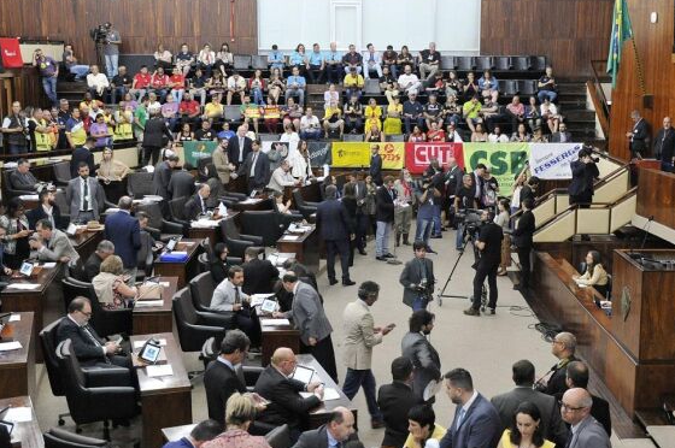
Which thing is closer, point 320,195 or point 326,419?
point 326,419

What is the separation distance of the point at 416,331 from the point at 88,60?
19.4 m

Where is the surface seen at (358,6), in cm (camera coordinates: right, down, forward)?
(56, -574, 2423)

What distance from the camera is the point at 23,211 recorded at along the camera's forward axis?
11.5 metres

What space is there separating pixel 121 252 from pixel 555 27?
53.6 feet

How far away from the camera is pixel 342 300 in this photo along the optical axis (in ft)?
41.1

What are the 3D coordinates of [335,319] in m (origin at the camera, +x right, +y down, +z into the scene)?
(-0.02, 1.21, 11.64)

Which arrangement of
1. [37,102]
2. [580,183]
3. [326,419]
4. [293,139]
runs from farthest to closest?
[37,102] → [293,139] → [580,183] → [326,419]

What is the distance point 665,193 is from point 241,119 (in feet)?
35.0

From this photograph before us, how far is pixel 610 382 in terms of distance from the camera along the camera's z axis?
29.9 ft

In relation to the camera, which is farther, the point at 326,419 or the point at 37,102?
the point at 37,102

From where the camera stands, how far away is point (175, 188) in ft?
49.4

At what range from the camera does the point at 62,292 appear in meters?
10.2

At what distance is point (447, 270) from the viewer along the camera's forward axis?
47.2 ft

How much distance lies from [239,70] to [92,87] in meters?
3.62

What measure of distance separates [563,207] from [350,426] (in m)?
11.4

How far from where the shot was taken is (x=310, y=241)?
13596mm

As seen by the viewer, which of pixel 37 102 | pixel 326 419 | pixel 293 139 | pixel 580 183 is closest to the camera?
pixel 326 419

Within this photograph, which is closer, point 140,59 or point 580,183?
point 580,183

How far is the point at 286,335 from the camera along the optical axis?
8.64 meters

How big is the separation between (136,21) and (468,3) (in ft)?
28.7

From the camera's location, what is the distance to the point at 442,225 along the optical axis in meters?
17.8

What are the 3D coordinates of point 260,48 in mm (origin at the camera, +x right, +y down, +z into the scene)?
(-2046, -4694, 24654)
